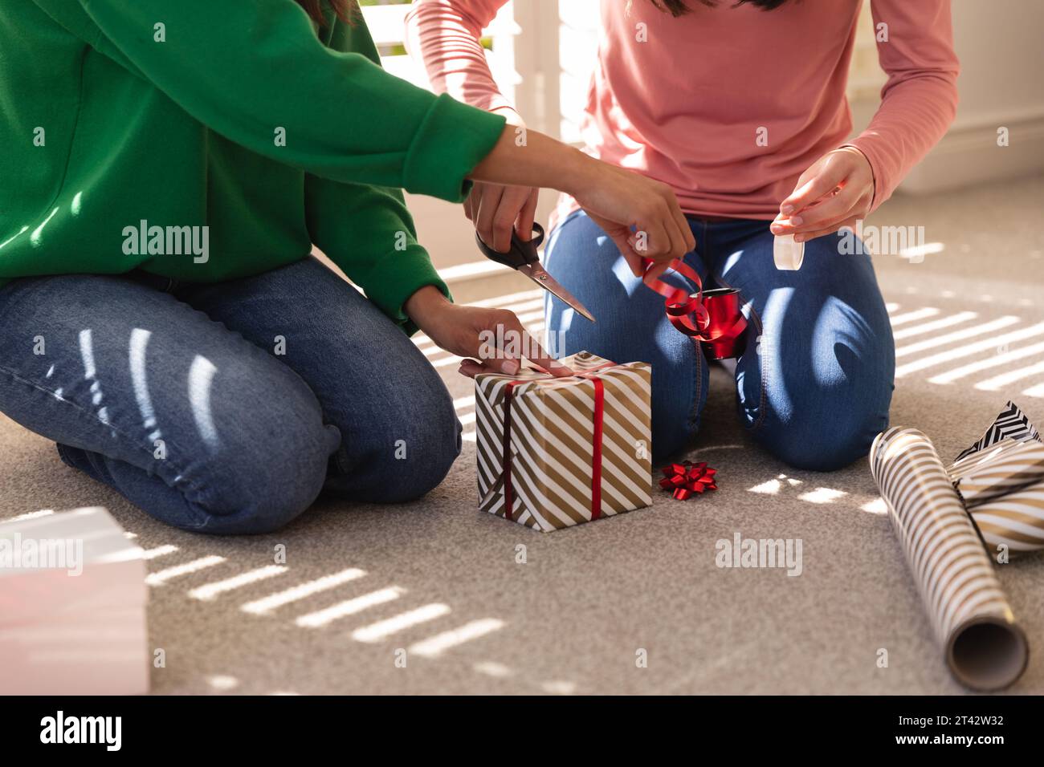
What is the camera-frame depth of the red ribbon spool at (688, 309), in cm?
133.9
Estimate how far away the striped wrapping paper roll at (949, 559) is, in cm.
96.6
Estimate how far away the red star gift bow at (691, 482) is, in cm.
127.9
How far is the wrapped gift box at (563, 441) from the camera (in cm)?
117.6
